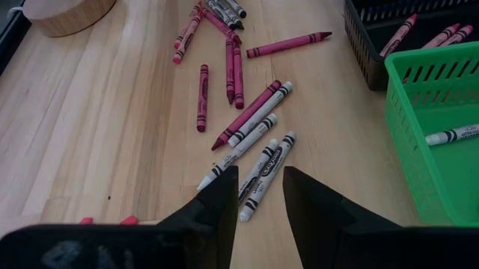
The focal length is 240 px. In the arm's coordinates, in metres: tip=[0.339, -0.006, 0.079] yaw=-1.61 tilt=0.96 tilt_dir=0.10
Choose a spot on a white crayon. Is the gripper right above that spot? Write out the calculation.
White crayon: at (272, 168)
Spot straight below the gripper: (278, 224)
Gap right in the picture ≈ -0.002 m
Gap up in the picture ≈ 0.041 m
Picture right, in the arm's axes = (cos(yaw), sin(yaw)) = (cos(-1.61), sin(-1.61)) = (-0.039, -0.999)
Picture up, in the arm's axes = (-sin(yaw), cos(yaw)) = (0.999, -0.039)
Move = gap right * picture right + gap up * picture up = -0.002 * (-0.039, -0.999) + 0.041 * (0.999, -0.039) = (0.041, 0.000) m
New position = tip + move = (0.339, -0.006) + (0.041, 0.000) = (0.380, -0.006) m
Distance to move = sqrt(0.041^2 + 0.000^2) = 0.041 m
Lined up (within 0.02 m)? 0.041 >= 0.02, so no
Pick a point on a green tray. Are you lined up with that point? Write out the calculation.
Green tray: at (432, 87)
Spot straight below the gripper: (278, 224)
Gap right in the picture ≈ 0.124 m
Gap up in the picture ≈ 0.084 m
Picture right, in the arm's axes = (cos(yaw), sin(yaw)) = (cos(-1.61), sin(-1.61)) = (-0.039, -0.999)
Picture up, in the arm's axes = (-sin(yaw), cos(yaw)) = (0.999, -0.039)
Move = gap right * picture right + gap up * picture up = 0.124 * (-0.039, -0.999) + 0.084 * (0.999, -0.039) = (0.079, -0.127) m
New position = tip + move = (0.339, -0.006) + (0.079, -0.127) = (0.418, -0.133) m
Distance to move = sqrt(0.079^2 + (-0.127)^2) = 0.150 m
Lined up (within 0.02 m)? 0.150 >= 0.02, so no
